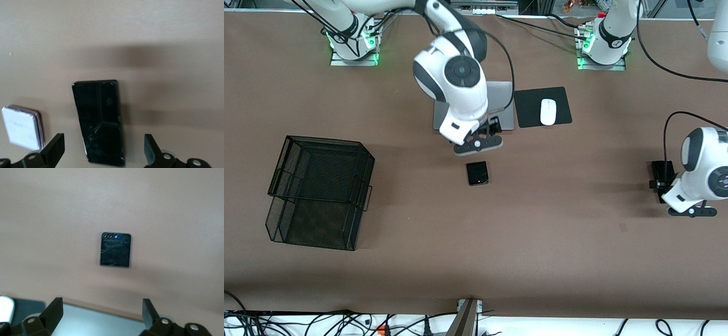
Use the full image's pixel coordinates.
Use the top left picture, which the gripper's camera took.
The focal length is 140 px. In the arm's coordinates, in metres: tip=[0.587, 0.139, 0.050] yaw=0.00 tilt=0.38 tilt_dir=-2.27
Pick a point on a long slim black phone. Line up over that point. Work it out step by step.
Long slim black phone: at (99, 120)
Going straight down, the gripper lands at: (113, 115)
Offset right in the image ≈ -0.023 m
Offset up in the image ≈ -0.013 m
Image right, in the arm's axes = (cos(yaw), sin(yaw)) = (cos(0.00), sin(0.00)) = (1.000, 0.000)
Image up, in the arm's axes = (-sin(yaw), cos(yaw)) = (0.000, 1.000)
Move = offset right × image right + offset up × image up = -0.023 × (1.000, 0.000) + (-0.013) × (0.000, 1.000) = (-0.023, -0.013) m
Target = tip + move = (0.587, 0.139) + (-0.023, -0.013) = (0.564, 0.126) m
Distance to move = √((-0.023)² + (-0.013)²) = 0.026 m
Already lined up (within 0.02 m)? 0.026 ≥ 0.02, so no
